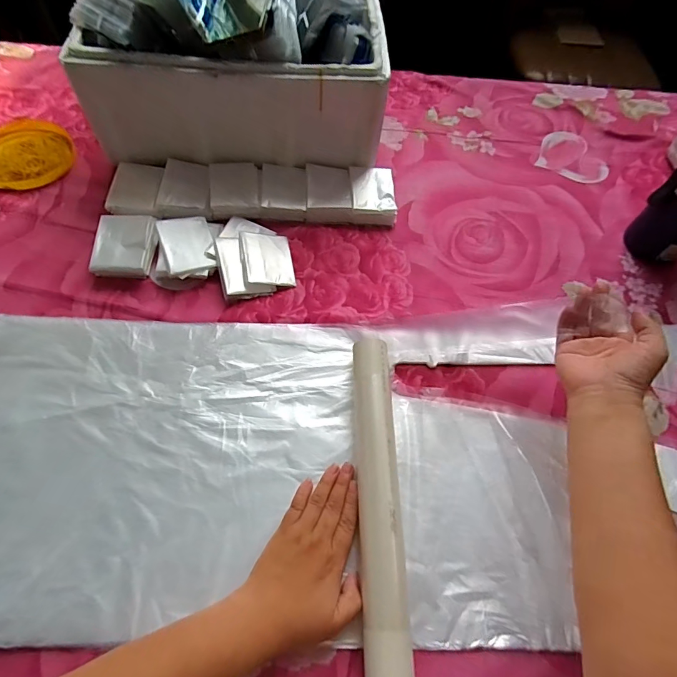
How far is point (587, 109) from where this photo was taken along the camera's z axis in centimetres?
72.5

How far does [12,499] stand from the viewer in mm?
388

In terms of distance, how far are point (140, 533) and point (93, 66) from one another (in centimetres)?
50.7

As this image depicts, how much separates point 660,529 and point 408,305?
1.070ft

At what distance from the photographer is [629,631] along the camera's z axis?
0.249 meters

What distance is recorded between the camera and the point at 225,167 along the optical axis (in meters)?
0.582

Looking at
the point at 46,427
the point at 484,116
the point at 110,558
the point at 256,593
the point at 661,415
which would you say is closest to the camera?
the point at 256,593

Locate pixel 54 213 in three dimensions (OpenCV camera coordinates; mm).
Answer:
(-388, -171, 557)

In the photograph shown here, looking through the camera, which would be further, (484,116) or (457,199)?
(484,116)

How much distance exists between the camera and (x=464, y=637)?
0.353m

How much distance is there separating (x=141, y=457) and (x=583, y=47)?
1.570 metres

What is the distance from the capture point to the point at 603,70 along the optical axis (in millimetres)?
1164

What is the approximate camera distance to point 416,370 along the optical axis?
477mm

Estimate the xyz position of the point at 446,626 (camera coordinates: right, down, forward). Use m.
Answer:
(0.094, 0.251, 0.356)

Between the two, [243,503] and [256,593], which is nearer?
[256,593]

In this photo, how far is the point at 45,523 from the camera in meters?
0.379

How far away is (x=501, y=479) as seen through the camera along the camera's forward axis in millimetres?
417

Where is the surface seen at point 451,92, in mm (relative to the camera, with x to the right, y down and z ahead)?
(203, -442, 734)

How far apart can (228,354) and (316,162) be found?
12.52 inches

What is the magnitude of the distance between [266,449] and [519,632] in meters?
0.281

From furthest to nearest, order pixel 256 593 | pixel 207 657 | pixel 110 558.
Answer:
1. pixel 110 558
2. pixel 256 593
3. pixel 207 657

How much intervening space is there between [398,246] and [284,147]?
0.705 feet

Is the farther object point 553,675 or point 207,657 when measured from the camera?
point 553,675
